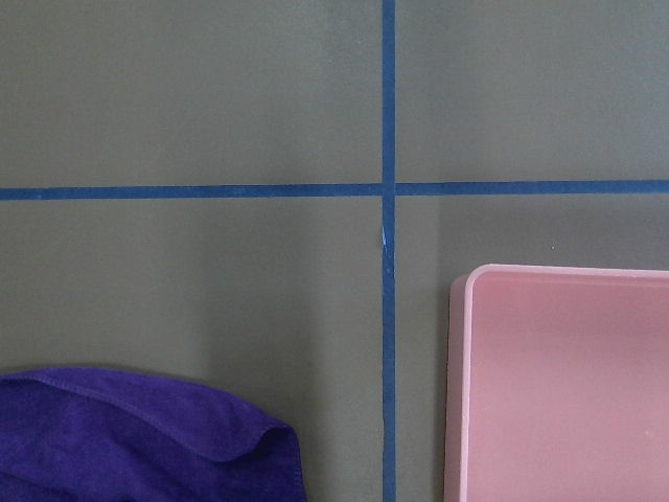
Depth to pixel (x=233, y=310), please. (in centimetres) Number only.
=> 39.1
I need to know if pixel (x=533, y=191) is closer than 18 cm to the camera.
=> No
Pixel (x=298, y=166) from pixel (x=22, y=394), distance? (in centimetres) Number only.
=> 29.7
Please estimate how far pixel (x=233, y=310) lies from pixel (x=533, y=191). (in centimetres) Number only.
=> 25.6
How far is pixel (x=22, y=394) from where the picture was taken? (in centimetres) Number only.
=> 40.0
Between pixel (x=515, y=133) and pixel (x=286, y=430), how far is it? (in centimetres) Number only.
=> 29.6
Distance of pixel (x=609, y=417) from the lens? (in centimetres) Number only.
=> 36.6
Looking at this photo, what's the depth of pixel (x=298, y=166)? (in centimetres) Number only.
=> 38.9
